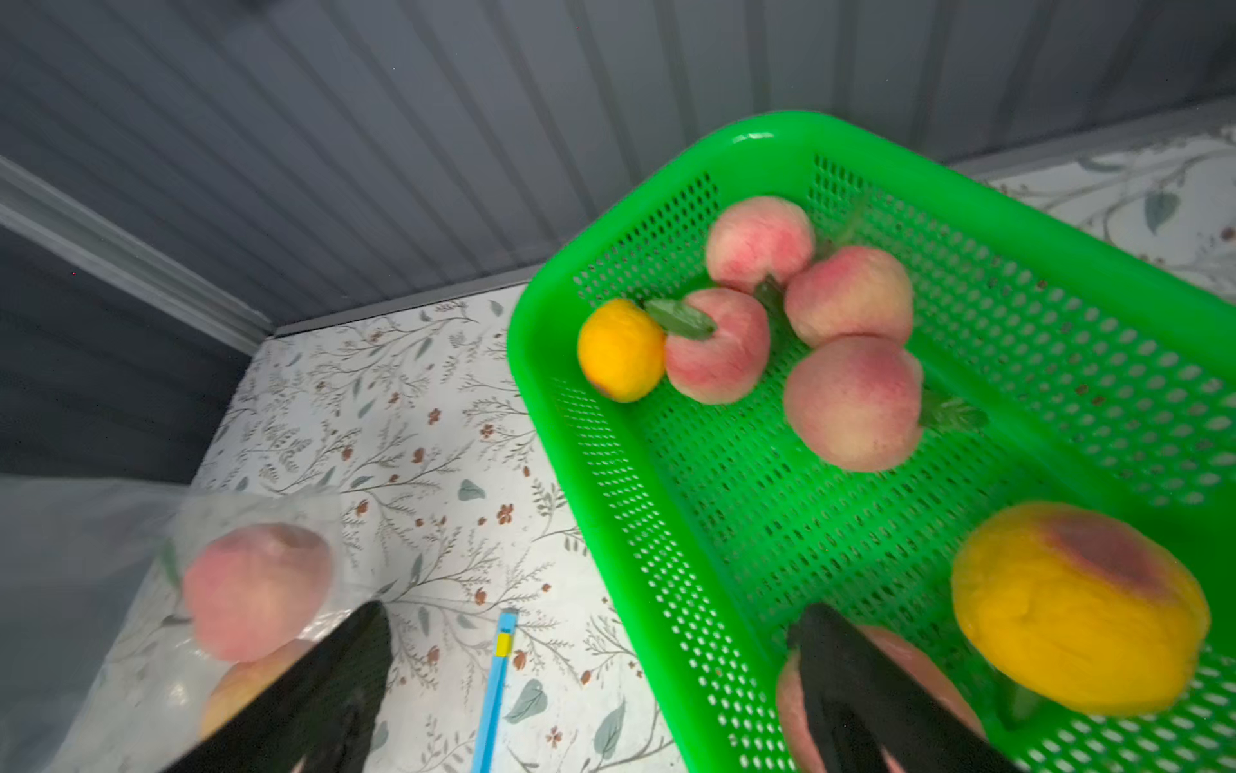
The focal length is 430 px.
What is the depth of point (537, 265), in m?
0.486
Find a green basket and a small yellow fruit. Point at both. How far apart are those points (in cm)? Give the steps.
Green basket: at (535, 376), depth ≈ 29.0 cm
Small yellow fruit: at (619, 353), depth ≈ 29.8 cm
Offset in the image plane ≈ 5.8 cm
Depth offset = 29.8 − 29.0 = 0.8 cm
Distance = √(offset in the image plane² + depth offset²) = √(5.8² + 0.8²) = 5.9 cm
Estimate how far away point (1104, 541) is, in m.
0.168
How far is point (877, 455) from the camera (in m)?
0.224
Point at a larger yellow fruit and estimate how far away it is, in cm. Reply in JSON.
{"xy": [1077, 603], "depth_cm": 16.2}
